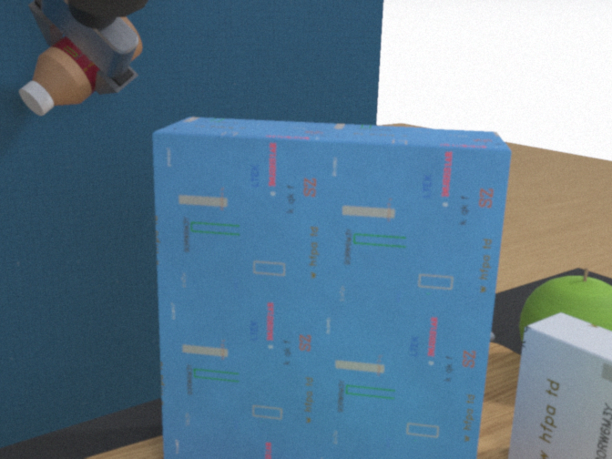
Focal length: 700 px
[request] I wonder if the box seen at <325, 288> is further away from the camera than the surface at <501, 275>. (Y/N)
[reply] N.
[request] the surface at <515, 270> or the surface at <280, 196> nearer to camera
Tell me briefly.
[reply] the surface at <280, 196>
[request] Camera-to-surface at <396, 226> range? In metres, please. Tell me briefly.
[reply] About 0.350 meters from the camera.
[request] which of the surface at <164, 362> and the surface at <105, 242> does the camera see from farther away
Answer in a sentence.
[reply] The surface at <105, 242> is deeper.
[request] The box seen at <325, 288> is how far from the surface at <494, 270>? In metres, please. Tell me briefly.
[reply] 0.085 meters or so.
